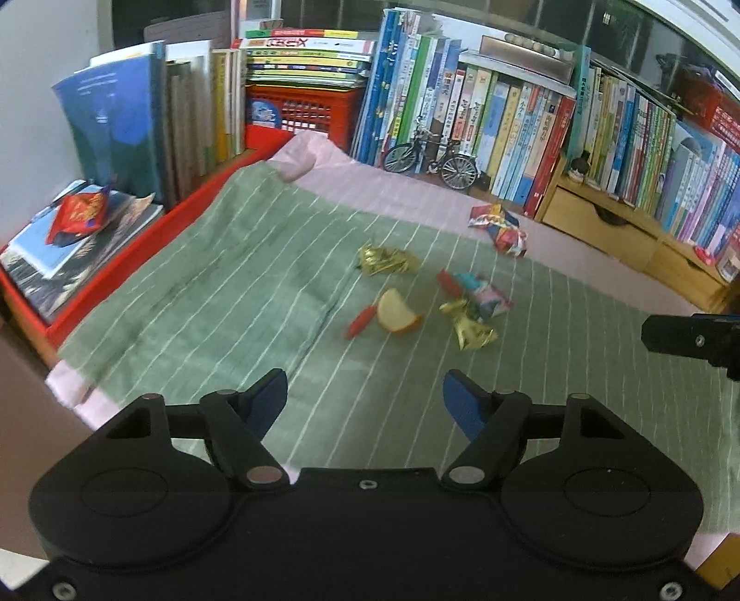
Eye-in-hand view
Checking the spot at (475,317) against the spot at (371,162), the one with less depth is the spot at (475,317).
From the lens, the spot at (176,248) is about 14.2 inches away.
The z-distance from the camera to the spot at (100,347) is 10.2 inches.
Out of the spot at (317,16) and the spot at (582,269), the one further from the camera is the spot at (317,16).
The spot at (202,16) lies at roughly 20.0 inches from the camera.
